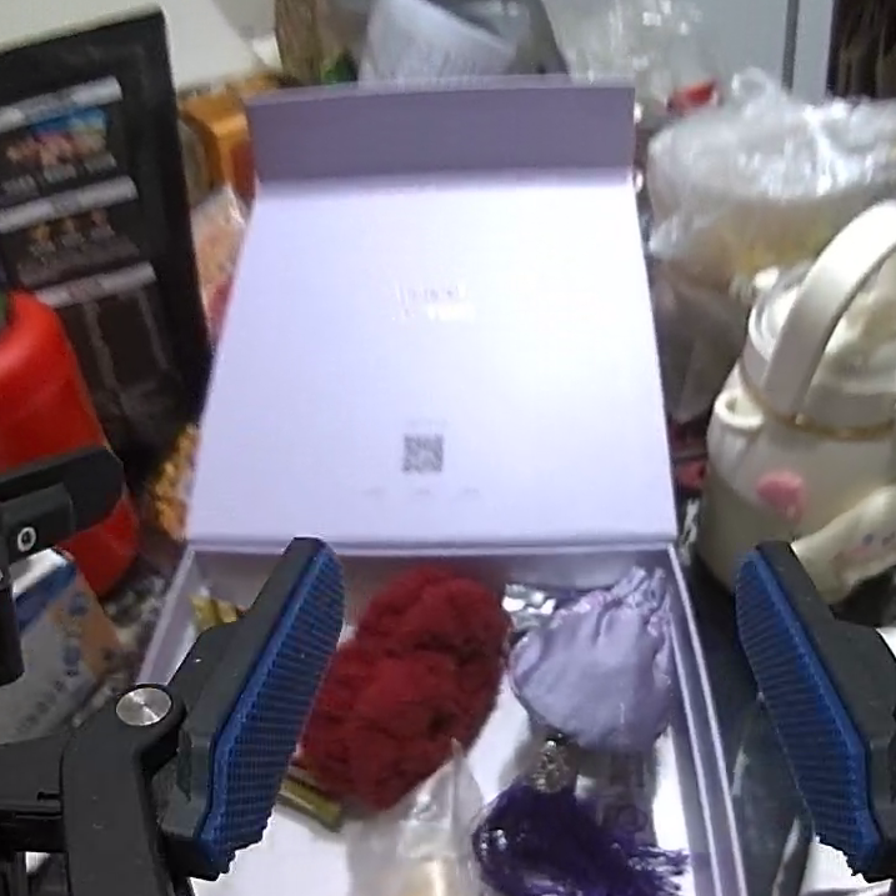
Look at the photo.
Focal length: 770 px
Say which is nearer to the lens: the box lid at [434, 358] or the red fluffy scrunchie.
red fluffy scrunchie
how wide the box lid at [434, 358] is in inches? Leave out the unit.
8.7
